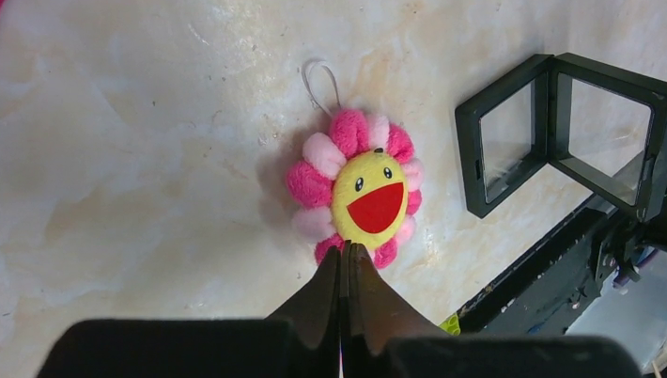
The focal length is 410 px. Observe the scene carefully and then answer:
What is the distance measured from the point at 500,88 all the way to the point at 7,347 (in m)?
0.22

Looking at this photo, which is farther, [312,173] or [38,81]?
[312,173]

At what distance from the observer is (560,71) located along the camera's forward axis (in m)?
0.21

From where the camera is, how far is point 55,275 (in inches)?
4.89

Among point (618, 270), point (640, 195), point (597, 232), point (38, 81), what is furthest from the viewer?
point (618, 270)

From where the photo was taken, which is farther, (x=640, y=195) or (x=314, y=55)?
(x=640, y=195)

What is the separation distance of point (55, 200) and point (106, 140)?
0.02 m

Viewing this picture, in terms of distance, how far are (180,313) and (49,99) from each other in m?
0.09

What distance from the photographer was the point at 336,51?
15.2 cm

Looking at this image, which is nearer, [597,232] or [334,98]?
[334,98]

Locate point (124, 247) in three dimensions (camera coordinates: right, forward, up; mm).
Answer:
(-68, 133, -19)

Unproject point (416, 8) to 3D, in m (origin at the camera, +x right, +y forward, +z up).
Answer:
(0.034, 0.165, 0.073)

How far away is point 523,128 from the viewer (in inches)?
9.42

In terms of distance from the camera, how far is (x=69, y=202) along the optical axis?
11.9cm

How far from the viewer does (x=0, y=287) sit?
0.384 ft

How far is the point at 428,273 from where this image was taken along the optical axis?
23.6 cm

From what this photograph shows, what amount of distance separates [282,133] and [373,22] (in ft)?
0.18

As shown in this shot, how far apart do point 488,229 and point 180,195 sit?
195mm

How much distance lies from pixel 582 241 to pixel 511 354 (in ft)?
1.26

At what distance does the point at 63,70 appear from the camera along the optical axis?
10.8 cm

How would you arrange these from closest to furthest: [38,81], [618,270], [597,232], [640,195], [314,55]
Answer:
[38,81], [314,55], [640,195], [597,232], [618,270]

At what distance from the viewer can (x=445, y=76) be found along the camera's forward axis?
0.617 ft

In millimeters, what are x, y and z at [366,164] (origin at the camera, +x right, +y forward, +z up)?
(13, 157, 10)
